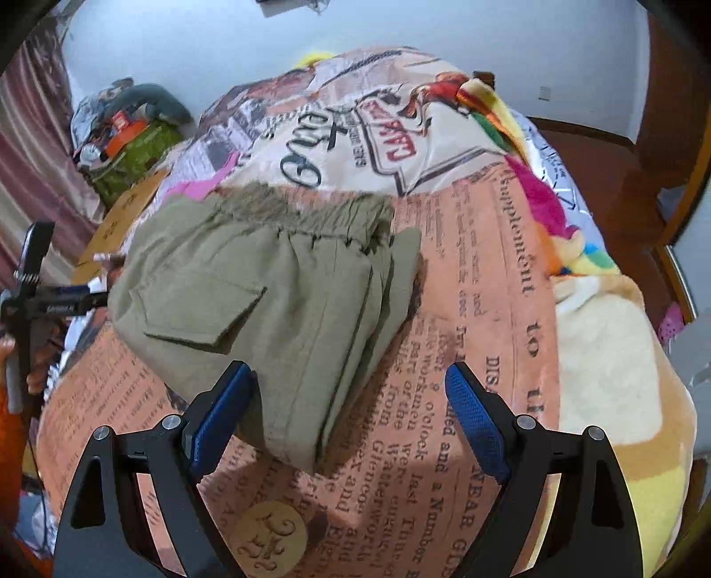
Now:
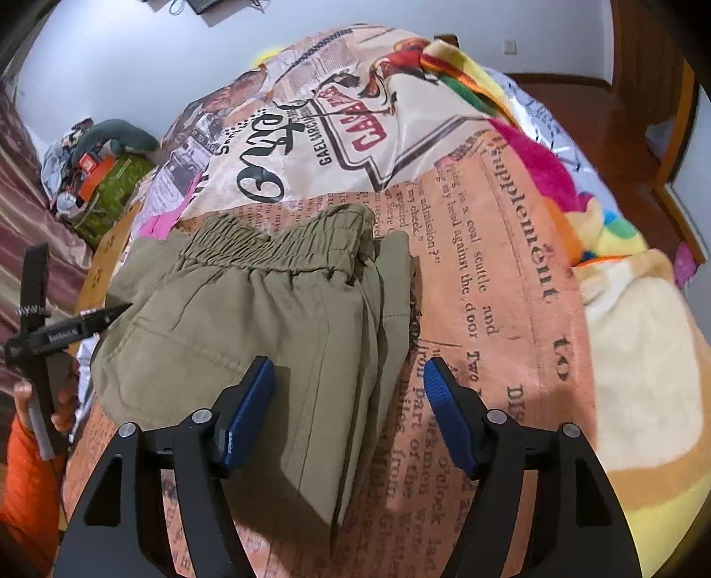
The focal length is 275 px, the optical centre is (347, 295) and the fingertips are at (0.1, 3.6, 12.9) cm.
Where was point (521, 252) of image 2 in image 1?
[510, 258]
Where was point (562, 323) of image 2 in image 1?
[535, 314]
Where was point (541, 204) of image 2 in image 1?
[532, 226]
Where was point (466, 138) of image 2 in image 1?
[482, 167]
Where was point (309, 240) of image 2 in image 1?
[335, 216]
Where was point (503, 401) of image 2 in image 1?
[483, 367]
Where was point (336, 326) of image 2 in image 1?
[346, 280]
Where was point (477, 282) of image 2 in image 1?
[471, 276]
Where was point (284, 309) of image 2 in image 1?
[303, 262]
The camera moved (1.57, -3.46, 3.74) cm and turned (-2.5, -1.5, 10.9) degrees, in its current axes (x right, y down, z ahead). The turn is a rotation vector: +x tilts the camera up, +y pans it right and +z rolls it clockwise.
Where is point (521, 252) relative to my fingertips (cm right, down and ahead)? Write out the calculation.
Same point in image 1: (510, 258)
Lens distortion: too large to triangulate
Depth ≈ 14.7 cm
Right of the camera ≈ 11.0 cm
Down from the camera ≈ -2.7 cm
From the fingertips = (right, down, depth) − fingertips = (11.0, -2.7, 14.7) − (0.1, 3.6, 12.9) = (10.9, -6.3, 1.8) cm
Would closing now pinch that exact spot? no
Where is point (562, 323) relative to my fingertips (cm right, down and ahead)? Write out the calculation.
Same point in image 1: (535, 314)
Lens distortion: too large to triangulate
Depth ≈ 11.4 cm
Right of the camera ≈ 11.6 cm
Down from the camera ≈ 1.5 cm
From the fingertips = (right, down, depth) − fingertips = (11.6, 1.5, 11.4) − (0.1, 3.6, 12.9) = (11.5, -2.1, -1.5) cm
Would closing now pinch that exact spot? no
